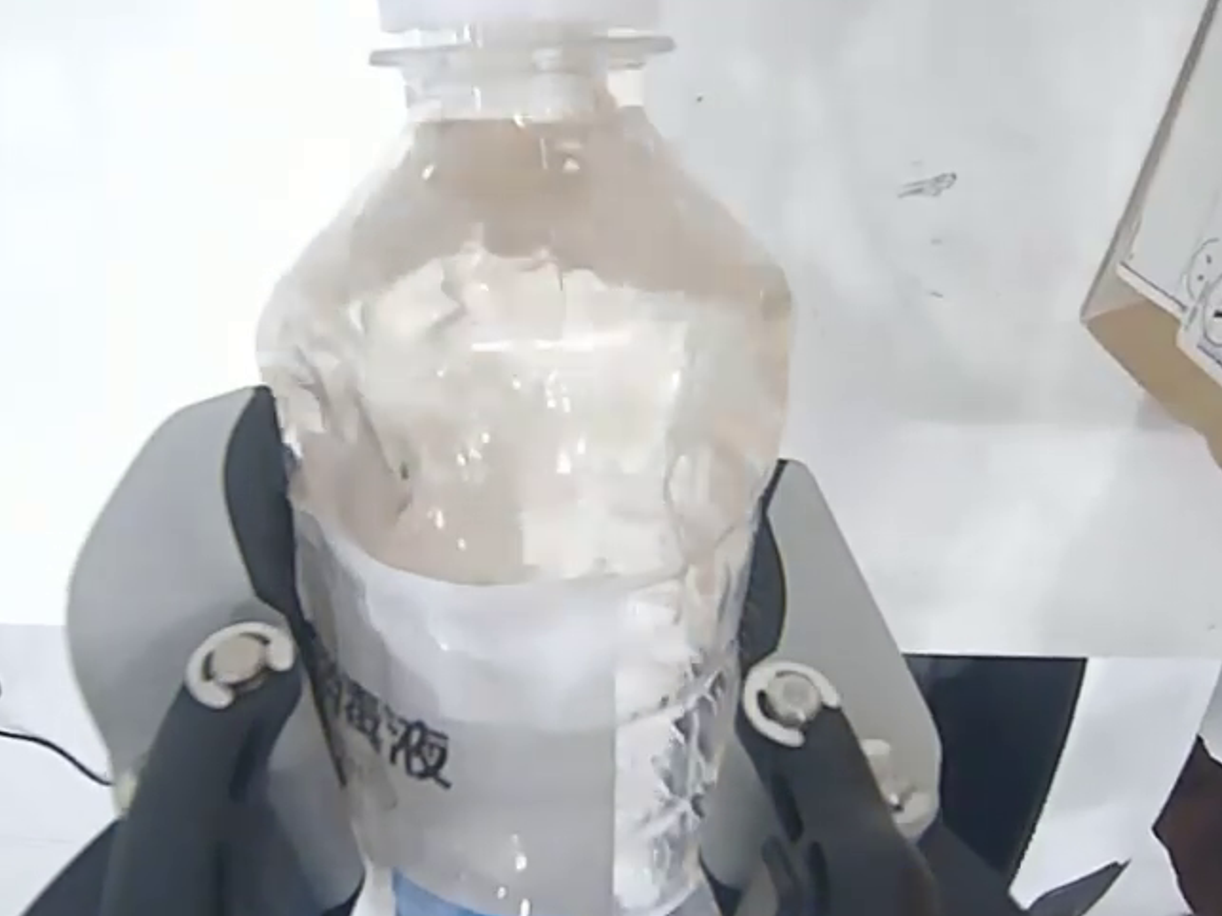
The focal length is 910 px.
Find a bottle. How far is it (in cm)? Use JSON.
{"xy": [525, 365], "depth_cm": 8.5}
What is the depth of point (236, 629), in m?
0.096
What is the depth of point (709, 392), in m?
0.092
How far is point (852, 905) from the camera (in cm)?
7.2
